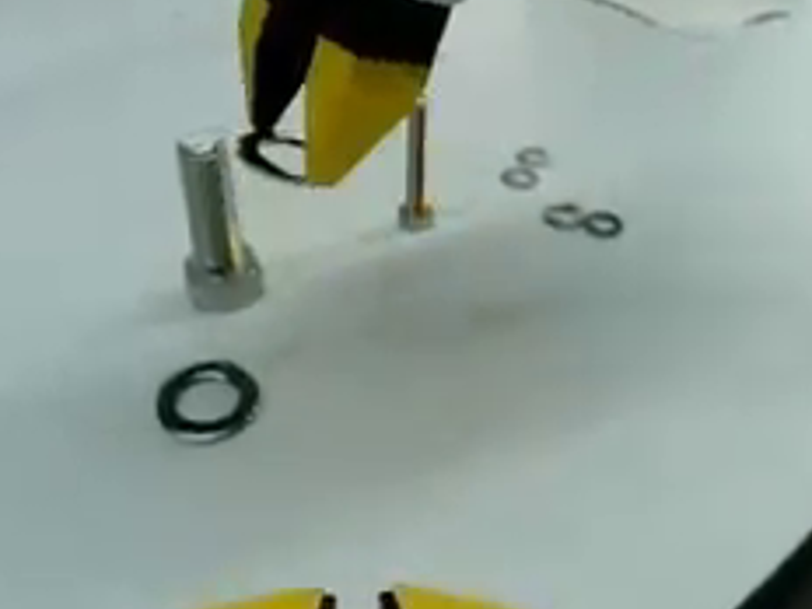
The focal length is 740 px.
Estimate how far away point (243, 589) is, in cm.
19.2
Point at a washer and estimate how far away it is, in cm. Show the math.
Location: (211, 372)
Opposite edges: (159, 400), (260, 400)
Span in pixels = 260 - 159 = 101 px
Real span ≈ 3.6 cm
Distance = focal length · real span / span in pixels = 740 · 3.6 / 101 = 26.4 cm
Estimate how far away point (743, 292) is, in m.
0.286
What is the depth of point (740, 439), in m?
0.224
